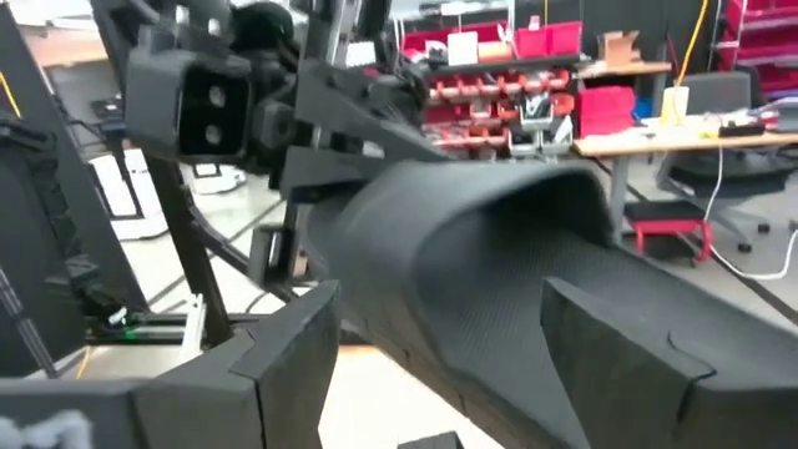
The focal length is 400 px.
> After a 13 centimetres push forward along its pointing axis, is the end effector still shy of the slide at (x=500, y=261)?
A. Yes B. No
B.
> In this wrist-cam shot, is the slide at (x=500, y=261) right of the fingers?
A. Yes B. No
A.
